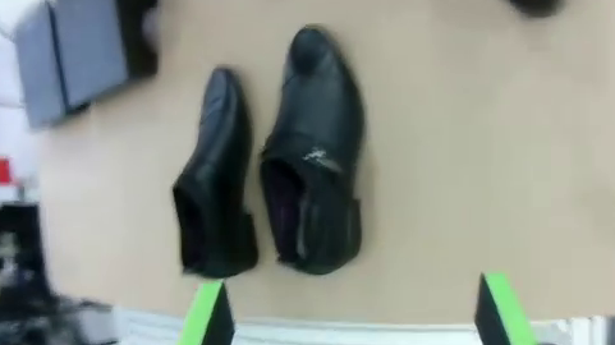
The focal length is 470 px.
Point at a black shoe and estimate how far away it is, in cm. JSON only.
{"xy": [311, 152], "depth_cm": 45.6}
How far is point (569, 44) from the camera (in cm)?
39.6
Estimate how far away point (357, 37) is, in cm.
51.6
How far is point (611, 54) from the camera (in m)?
0.375
